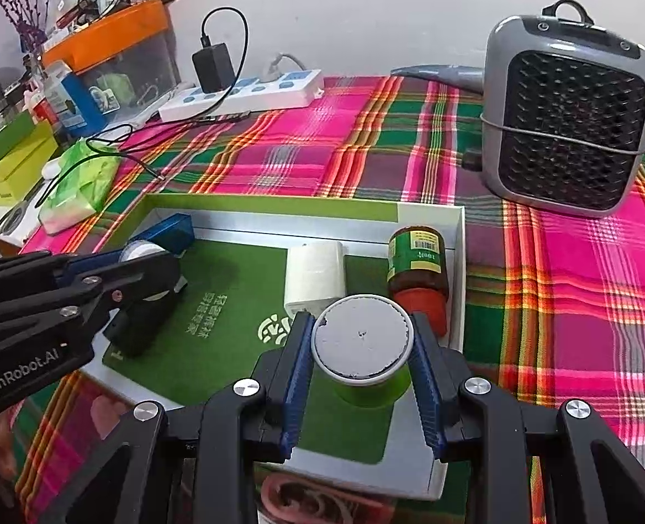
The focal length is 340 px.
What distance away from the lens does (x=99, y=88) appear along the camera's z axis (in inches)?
19.75

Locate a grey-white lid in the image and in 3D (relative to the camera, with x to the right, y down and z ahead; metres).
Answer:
(363,344), at (0.012, 0.026, 0.104)

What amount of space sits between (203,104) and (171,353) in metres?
0.36

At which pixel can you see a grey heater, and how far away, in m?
(570, 121), 0.146 m

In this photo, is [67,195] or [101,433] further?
[67,195]

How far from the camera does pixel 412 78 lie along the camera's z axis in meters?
0.40

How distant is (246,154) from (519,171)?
0.801 feet

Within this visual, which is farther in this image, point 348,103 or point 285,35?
point 285,35

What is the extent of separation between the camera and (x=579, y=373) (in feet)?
0.42

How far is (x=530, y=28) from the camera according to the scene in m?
0.13

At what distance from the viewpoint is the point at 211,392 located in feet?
0.55

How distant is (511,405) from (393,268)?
104mm

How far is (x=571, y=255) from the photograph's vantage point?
174mm

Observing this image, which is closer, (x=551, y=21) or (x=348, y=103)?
(x=551, y=21)

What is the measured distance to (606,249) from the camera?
17.1 centimetres

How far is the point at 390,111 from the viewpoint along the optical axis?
34.0 centimetres

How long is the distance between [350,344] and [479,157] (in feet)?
0.71

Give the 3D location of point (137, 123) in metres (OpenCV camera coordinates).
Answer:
(-0.342, -0.239, 0.512)

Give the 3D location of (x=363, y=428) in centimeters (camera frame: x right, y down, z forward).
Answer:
(1.7, 7.7, 14.2)
